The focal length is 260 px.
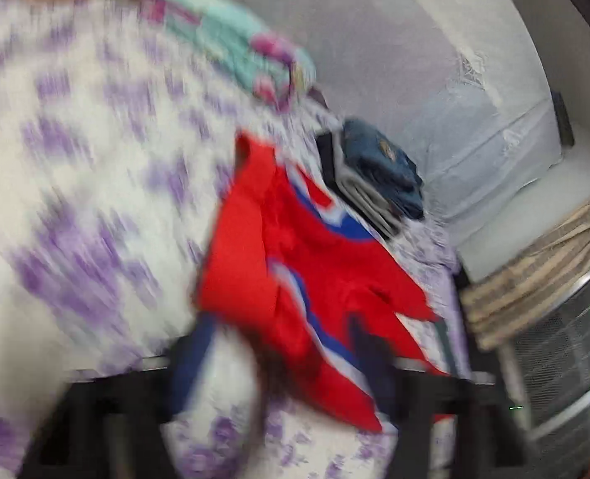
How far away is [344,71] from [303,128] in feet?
1.245

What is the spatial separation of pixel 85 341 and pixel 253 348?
9.3 cm

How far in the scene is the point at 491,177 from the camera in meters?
0.905

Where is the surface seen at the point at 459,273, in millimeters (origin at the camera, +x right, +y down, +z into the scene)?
(788, 154, 1034)

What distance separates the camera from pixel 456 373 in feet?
1.918

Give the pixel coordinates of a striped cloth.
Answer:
[540,269]

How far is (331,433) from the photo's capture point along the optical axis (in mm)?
160

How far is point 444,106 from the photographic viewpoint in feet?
2.480

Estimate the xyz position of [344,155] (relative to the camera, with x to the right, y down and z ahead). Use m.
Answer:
(0.104, -0.175, 0.506)

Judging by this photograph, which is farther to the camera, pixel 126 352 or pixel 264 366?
pixel 264 366

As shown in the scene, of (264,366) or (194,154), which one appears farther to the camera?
(194,154)

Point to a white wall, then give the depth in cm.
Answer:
[470,103], 73.3 cm

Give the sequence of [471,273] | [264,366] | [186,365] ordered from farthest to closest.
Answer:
[471,273]
[264,366]
[186,365]

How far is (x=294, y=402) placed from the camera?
0.503 feet

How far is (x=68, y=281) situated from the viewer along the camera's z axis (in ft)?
0.240

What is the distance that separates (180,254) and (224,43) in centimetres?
46.0

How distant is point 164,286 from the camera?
0.369 feet

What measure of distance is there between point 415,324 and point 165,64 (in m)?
0.618

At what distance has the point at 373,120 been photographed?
0.833m
